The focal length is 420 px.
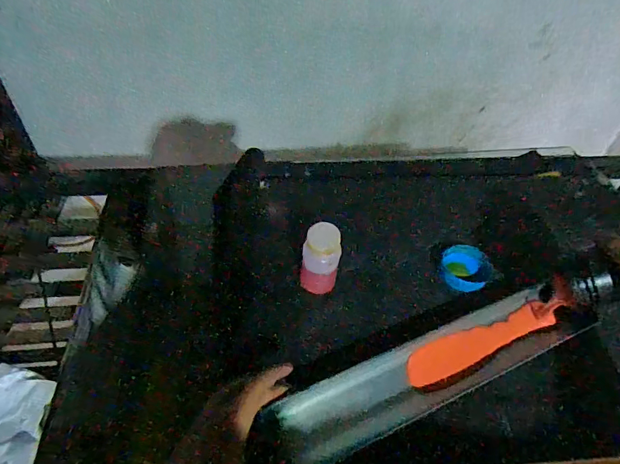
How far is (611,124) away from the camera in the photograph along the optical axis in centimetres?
187.9

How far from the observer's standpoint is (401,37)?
1.625 m

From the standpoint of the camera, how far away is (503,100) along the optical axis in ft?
6.058

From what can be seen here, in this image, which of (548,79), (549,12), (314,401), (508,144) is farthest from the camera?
(508,144)

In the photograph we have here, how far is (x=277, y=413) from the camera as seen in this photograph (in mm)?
402

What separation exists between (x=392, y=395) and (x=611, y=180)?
576mm

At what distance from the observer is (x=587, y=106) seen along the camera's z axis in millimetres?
1860

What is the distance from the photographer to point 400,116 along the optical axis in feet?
5.984

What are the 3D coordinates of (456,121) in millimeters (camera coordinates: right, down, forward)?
(657, -495, 1866)

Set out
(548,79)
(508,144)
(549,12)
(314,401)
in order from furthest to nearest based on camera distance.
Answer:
1. (508,144)
2. (548,79)
3. (549,12)
4. (314,401)

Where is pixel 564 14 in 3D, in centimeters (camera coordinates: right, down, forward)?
(98.5, -84.5, 161.1)

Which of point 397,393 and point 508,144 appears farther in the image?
point 508,144

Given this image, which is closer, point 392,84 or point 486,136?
point 392,84

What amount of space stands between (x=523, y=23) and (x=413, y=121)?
1.794 ft

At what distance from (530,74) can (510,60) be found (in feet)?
0.398

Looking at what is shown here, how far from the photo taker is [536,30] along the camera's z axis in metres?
1.650

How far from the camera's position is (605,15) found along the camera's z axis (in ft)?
5.290

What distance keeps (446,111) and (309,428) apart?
5.581 ft

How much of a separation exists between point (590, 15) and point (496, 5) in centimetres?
38.4

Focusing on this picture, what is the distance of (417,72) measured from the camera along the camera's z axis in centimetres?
170.2

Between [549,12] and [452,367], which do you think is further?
[549,12]

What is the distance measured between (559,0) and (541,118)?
494 mm

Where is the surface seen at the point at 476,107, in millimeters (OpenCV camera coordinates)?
(743, -556, 1851)
